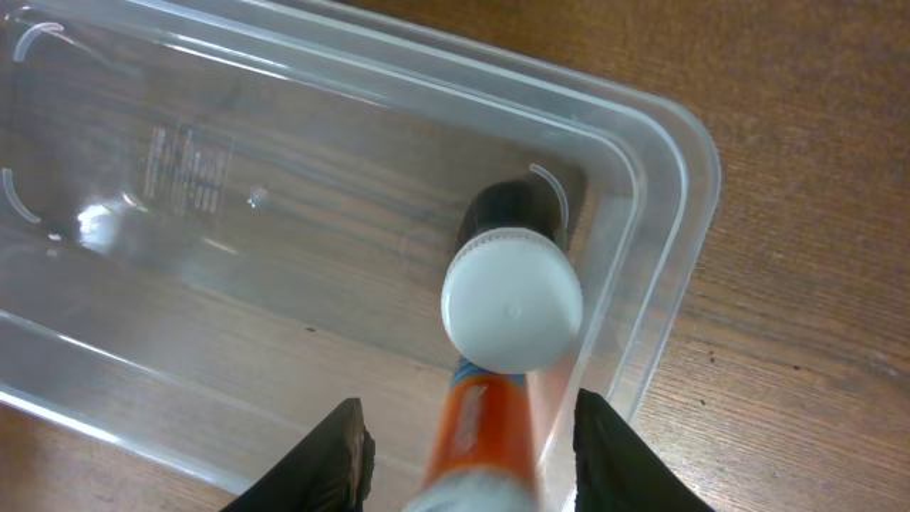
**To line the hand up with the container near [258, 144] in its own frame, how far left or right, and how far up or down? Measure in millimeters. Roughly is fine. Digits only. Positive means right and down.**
[-93, -28]

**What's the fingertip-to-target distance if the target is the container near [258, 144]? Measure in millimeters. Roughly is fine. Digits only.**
179

